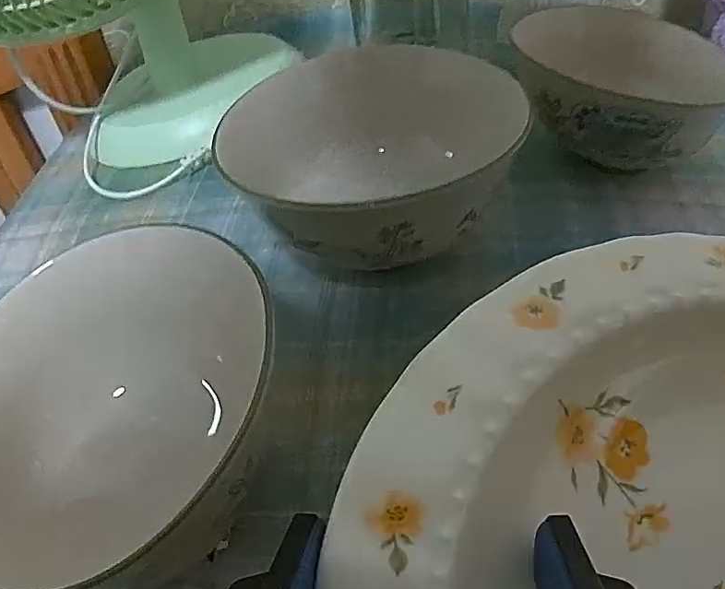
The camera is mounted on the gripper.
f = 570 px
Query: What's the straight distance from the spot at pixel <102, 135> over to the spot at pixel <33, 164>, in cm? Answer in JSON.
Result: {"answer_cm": 29.9}
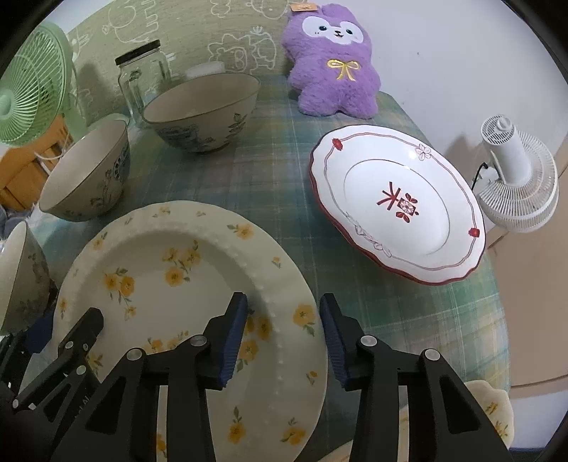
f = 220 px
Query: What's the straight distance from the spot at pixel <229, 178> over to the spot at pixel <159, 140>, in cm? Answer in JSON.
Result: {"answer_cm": 15.1}
